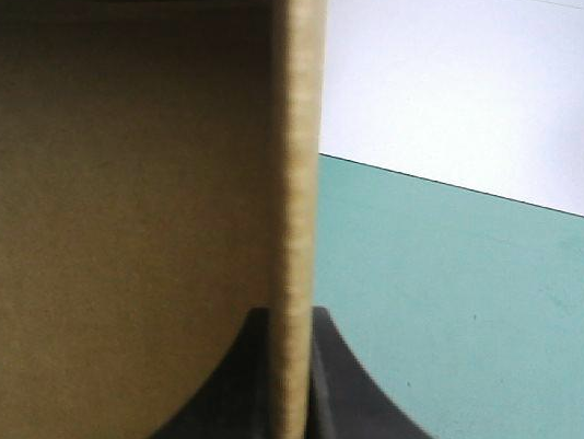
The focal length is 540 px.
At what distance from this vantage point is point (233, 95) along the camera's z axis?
16.2cm

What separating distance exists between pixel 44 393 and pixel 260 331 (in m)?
0.120

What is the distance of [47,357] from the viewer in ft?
0.605

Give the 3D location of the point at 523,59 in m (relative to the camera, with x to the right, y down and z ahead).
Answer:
(0.225, -0.156, 0.531)

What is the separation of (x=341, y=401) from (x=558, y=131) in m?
0.550

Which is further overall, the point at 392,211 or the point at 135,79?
the point at 392,211

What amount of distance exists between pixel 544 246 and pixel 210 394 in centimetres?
51.5

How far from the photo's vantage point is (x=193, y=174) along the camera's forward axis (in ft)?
0.550

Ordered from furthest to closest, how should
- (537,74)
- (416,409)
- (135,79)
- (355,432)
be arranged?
(537,74), (416,409), (135,79), (355,432)

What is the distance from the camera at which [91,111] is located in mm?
166

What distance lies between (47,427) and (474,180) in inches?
19.49

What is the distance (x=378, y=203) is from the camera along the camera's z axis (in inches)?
21.73

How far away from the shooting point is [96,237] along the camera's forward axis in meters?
0.174

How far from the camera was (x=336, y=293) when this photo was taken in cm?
49.4

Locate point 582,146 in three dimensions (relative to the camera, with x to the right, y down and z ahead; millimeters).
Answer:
(292, -74, 552)

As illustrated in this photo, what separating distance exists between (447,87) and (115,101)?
0.458 metres

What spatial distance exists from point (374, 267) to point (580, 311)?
18.4cm

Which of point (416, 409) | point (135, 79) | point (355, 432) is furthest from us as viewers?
point (416, 409)

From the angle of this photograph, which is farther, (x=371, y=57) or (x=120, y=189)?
(x=371, y=57)

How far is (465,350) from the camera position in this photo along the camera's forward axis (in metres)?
0.469

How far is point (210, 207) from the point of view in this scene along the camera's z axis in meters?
0.169

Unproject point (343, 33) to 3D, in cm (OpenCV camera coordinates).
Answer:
(5.3, -19.1, 55.3)
